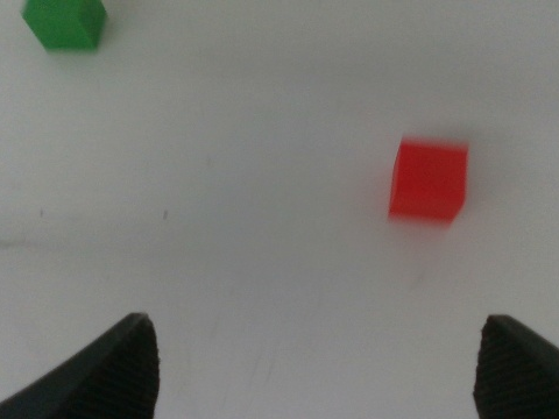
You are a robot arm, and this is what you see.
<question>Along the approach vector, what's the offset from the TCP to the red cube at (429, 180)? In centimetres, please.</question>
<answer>26.4 centimeters</answer>
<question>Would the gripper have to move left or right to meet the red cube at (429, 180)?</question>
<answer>Right</answer>
